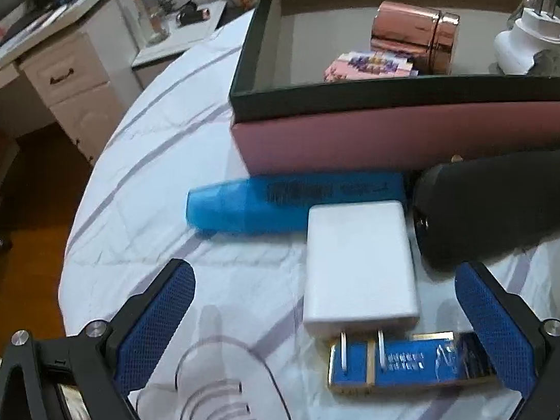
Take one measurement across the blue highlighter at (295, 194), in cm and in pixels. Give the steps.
Real span ≈ 2.5 cm
Edge pixels: (294, 175), (297, 230)
Span in pixels = sqrt((297 - 294)^2 + (230 - 175)^2) = 55 px
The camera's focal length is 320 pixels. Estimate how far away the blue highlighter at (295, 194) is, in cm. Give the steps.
Depth = focal length * real span / span in pixels = 320 * 2.5 / 55 = 14.5 cm
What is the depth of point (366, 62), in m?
0.172
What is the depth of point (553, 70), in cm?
15.8
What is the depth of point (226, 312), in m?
0.116
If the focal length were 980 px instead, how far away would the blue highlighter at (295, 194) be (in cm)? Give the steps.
Depth = focal length * real span / span in pixels = 980 * 2.5 / 55 = 44.5 cm
